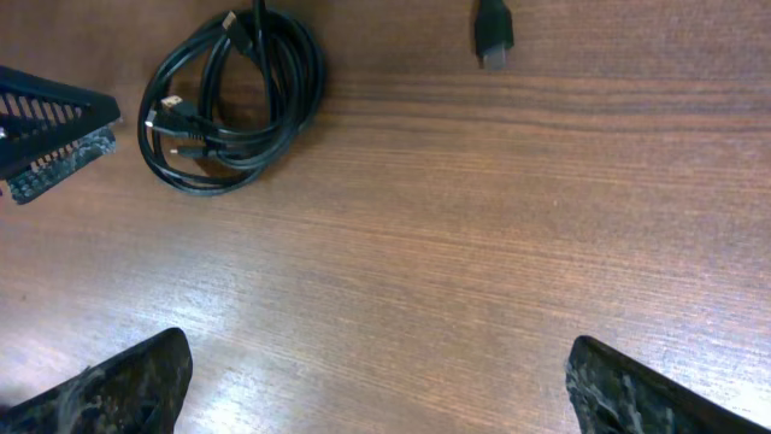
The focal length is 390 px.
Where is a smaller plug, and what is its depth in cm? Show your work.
Pixel: (494, 29)
Endpoints: (475, 34), (512, 34)
Size in pixels = 512 − 475 = 37 px
True size ≈ 2.1 cm
Distance from the camera = focal length × true size ÷ size in pixels = 390 × 2.1 ÷ 37 = 22.1 cm
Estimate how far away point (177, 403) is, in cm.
9.0
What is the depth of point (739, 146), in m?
0.190
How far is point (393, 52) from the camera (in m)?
0.255
